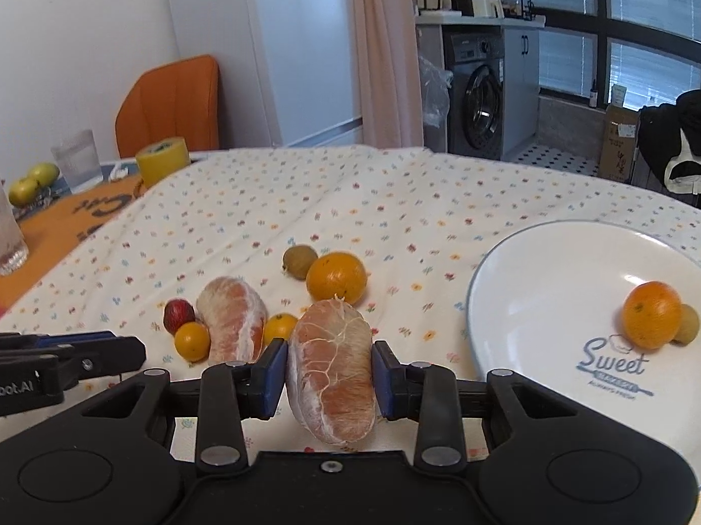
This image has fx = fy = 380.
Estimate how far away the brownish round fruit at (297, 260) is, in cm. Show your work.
Actual size ≈ 2.6 cm
Opposite edges: (289, 274), (307, 245)
Size in pixels = √((307 - 289)² + (274 - 245)²) = 34 px
Depth = focal length · actual size / size in pixels = 380 · 2.6 / 34 = 29.1 cm
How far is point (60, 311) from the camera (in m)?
0.286
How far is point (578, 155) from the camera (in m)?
2.147
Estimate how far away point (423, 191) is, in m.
0.365
